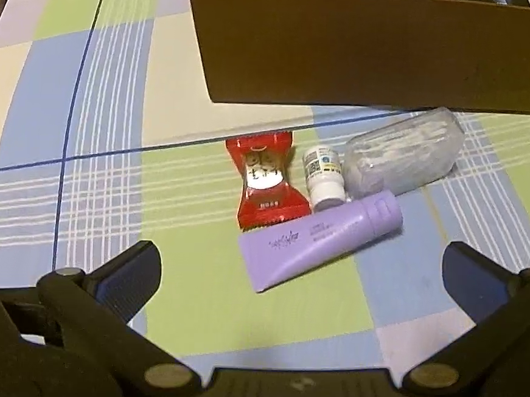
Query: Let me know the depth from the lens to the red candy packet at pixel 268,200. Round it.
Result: I'd estimate 32 centimetres.
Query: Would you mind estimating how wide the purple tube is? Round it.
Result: I'd estimate 3 centimetres.
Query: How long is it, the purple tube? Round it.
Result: 11 centimetres.
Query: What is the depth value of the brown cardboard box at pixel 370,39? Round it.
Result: About 33 centimetres.
